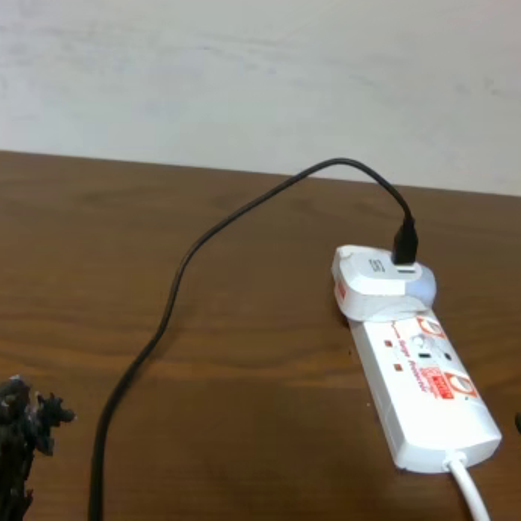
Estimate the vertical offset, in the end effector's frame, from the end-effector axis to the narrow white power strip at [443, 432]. down: 13.7 centimetres
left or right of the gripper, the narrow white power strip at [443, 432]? right
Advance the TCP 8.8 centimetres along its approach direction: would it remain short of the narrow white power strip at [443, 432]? yes
